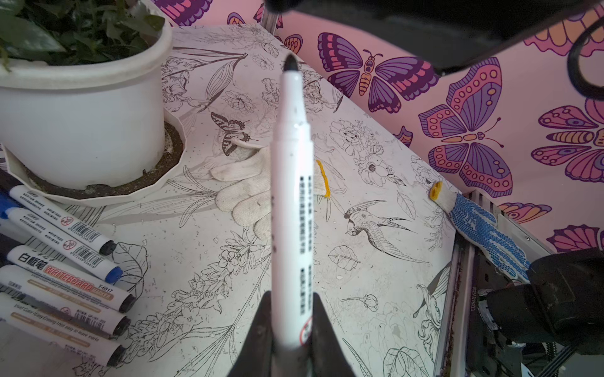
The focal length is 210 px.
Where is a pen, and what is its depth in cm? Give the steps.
Location: (292, 150)
Endpoints: (271, 215), (313, 214)
Size in pixels = √((313 - 271)² + (215 - 214)²) = 42 px
Physical size ≈ 1.2 cm
Depth = focal length × physical size / size in pixels = 210 × 1.2 / 42 = 6.0 cm
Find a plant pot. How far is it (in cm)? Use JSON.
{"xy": [82, 118], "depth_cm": 16.1}
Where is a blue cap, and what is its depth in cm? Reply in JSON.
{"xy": [114, 275], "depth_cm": 19.2}
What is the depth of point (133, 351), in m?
0.18
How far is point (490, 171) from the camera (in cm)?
49.5
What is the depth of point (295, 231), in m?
0.06
